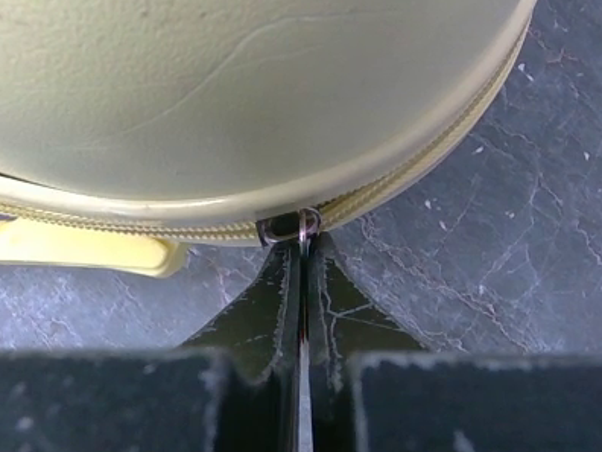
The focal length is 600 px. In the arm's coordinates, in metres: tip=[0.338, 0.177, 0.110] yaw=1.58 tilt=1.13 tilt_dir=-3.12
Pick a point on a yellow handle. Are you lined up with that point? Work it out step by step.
Yellow handle: pixel (20, 239)
Going straight down, the gripper lands at: (305, 239)
Offset right in the image ≈ -0.079 m
Offset up in the image ≈ 0.003 m
Image right, in the arm's axes = (cos(yaw), sin(yaw)) = (cos(1.58), sin(1.58)) = (-0.009, 1.000)
Image up, in the arm's axes = (-sin(yaw), cos(yaw)) = (-1.000, -0.009)
Move = offset right * image right + offset up * image up = -0.079 * (-0.009, 1.000) + 0.003 * (-1.000, -0.009) = (-0.002, -0.079) m
Goal = tip + move = (0.338, 0.177) + (-0.002, -0.079) = (0.336, 0.098) m
Distance to move = sqrt((-0.002)^2 + (-0.079)^2) = 0.079 m
Lined up (within 0.02 m)? 0.079 >= 0.02, so no
